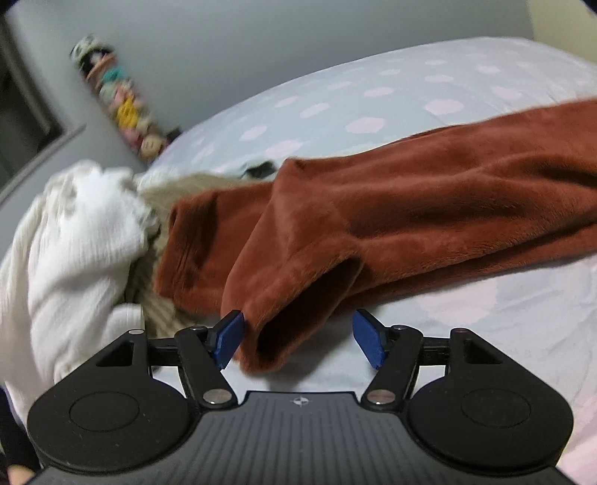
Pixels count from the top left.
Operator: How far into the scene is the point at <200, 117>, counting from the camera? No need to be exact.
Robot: roughly 66 inches
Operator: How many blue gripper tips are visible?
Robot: Two
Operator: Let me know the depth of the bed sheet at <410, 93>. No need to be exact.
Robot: roughly 19 inches
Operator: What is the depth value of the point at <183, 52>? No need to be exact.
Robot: roughly 54 inches
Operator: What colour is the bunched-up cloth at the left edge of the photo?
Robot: White
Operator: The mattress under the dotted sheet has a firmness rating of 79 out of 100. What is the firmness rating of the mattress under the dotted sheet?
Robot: The mattress has a firmness rating of 79 out of 100.
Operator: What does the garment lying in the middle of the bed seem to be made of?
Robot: Soft, fleecy fabric
